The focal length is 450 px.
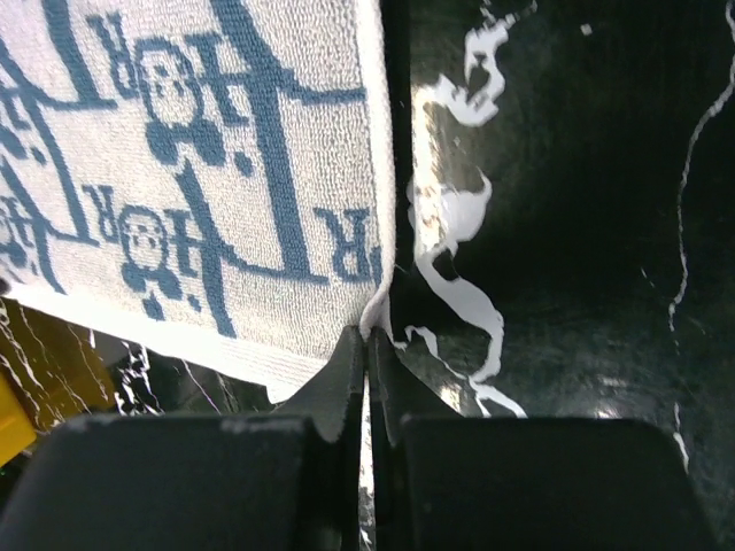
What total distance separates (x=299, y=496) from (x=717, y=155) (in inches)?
4.02

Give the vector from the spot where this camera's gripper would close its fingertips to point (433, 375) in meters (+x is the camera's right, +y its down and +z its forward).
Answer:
(0.022, 0.012, 0.001)

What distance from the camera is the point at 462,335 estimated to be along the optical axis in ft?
0.45

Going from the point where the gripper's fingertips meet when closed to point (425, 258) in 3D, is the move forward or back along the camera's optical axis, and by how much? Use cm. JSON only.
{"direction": "back", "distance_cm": 1.8}

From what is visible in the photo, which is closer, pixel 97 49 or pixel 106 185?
pixel 97 49

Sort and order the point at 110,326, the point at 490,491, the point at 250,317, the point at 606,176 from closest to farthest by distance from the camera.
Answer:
the point at 490,491 → the point at 606,176 → the point at 250,317 → the point at 110,326

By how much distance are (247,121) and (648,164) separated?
0.346ft

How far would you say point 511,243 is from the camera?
11.8 centimetres

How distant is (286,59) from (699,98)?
0.10m

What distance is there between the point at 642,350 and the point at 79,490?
12.2 cm

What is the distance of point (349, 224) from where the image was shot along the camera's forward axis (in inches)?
5.25

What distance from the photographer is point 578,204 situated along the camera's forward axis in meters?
0.11

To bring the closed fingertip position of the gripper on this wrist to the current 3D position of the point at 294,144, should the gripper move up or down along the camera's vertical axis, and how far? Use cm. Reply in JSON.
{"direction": "up", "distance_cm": 5.9}

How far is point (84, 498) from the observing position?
0.100 ft

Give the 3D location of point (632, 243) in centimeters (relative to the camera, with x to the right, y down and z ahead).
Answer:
(6.1, -0.9, 10.4)

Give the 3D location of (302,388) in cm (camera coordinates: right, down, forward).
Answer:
(-1.5, 2.3, 9.4)

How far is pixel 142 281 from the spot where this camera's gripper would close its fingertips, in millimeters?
106

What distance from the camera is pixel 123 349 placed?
24.3cm

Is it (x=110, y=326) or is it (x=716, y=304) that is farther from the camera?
(x=110, y=326)

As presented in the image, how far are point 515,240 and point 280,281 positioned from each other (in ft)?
0.26

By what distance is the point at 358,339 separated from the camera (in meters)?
0.13

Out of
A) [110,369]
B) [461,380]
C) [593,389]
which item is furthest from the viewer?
[110,369]

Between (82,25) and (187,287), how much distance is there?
94 mm

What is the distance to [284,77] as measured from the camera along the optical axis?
0.399ft

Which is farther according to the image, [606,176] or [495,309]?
[495,309]

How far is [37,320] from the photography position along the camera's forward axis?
0.28m

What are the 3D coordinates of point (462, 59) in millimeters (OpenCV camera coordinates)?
(21, -51, 103)
